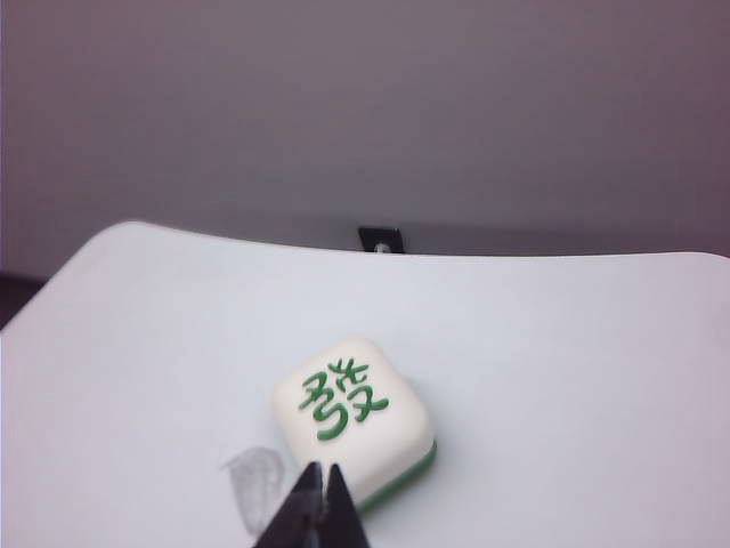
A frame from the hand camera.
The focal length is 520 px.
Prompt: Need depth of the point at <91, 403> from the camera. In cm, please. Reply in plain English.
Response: The estimated depth of the point at <91, 403> from the camera is 47.0 cm.

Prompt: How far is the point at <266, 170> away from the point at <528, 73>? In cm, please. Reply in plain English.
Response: A straight line from the point at <266, 170> to the point at <528, 73> would be 52.1 cm long.

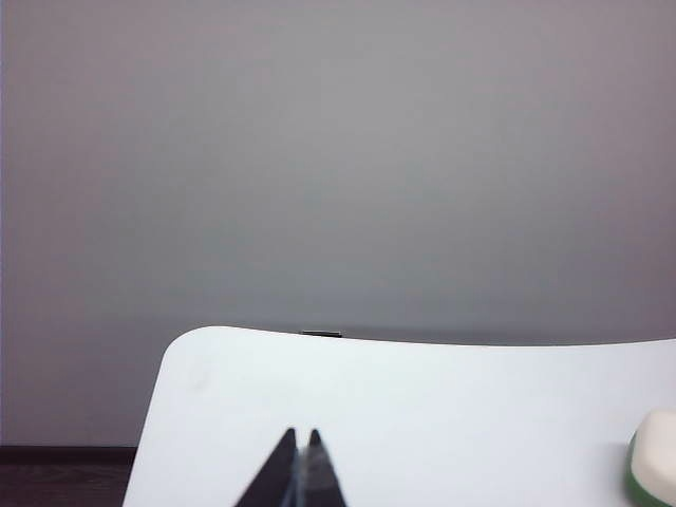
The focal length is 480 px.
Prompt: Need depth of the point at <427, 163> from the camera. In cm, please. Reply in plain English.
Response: The estimated depth of the point at <427, 163> from the camera is 78.6 cm.

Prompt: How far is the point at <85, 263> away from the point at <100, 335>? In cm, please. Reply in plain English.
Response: A straight line from the point at <85, 263> to the point at <100, 335> would be 16.3 cm long.

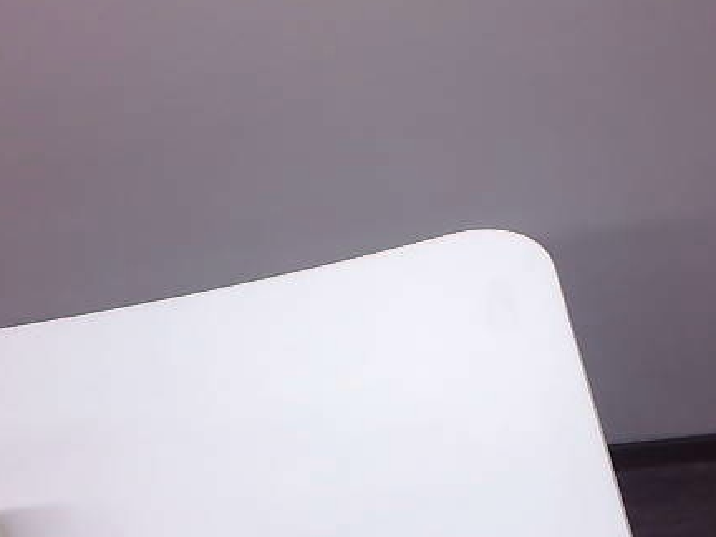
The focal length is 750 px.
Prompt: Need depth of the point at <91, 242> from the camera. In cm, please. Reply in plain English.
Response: The estimated depth of the point at <91, 242> from the camera is 89.1 cm.

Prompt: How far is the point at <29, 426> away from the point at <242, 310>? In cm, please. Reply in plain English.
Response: A straight line from the point at <29, 426> to the point at <242, 310> would be 13.1 cm long.

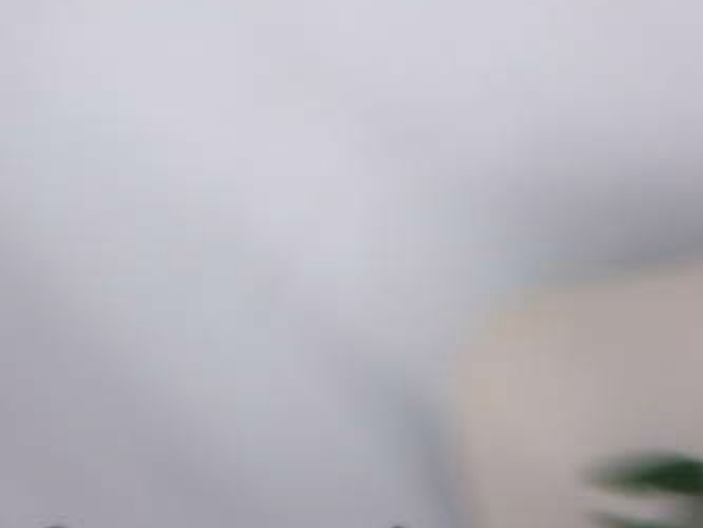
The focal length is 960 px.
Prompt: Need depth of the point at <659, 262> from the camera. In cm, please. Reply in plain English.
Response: The estimated depth of the point at <659, 262> from the camera is 20.5 cm.

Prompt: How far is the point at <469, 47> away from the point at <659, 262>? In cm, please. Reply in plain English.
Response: A straight line from the point at <469, 47> to the point at <659, 262> would be 6.2 cm long.

